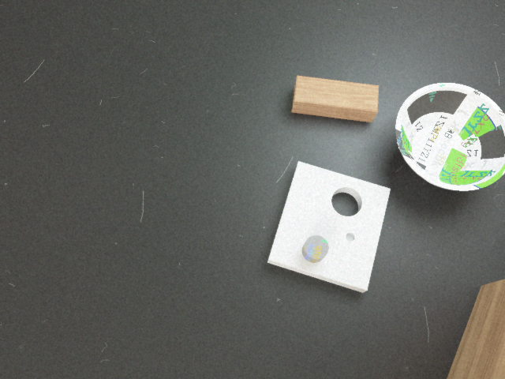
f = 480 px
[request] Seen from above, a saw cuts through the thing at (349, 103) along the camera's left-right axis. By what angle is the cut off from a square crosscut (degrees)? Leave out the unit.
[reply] 87
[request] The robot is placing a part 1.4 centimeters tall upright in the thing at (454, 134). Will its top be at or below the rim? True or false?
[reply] true
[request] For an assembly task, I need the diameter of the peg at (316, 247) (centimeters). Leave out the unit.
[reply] 1.6
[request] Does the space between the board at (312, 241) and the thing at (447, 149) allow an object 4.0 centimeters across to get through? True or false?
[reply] false
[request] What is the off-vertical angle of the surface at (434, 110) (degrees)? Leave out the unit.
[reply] 36
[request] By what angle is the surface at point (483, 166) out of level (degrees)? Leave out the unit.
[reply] 56
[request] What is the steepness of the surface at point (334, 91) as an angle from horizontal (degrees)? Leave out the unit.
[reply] 0
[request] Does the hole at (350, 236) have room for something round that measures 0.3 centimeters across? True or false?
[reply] true
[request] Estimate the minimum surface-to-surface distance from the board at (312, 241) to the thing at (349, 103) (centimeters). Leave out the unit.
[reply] 4.5
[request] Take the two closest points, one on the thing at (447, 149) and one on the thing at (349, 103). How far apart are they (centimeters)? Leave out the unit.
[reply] 1.9
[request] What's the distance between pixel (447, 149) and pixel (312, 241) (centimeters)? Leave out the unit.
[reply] 13.2
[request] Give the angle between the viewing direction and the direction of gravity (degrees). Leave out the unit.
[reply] 19
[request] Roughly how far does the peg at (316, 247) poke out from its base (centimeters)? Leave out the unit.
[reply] 1.3
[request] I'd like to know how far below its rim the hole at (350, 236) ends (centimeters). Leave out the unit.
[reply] 0.3
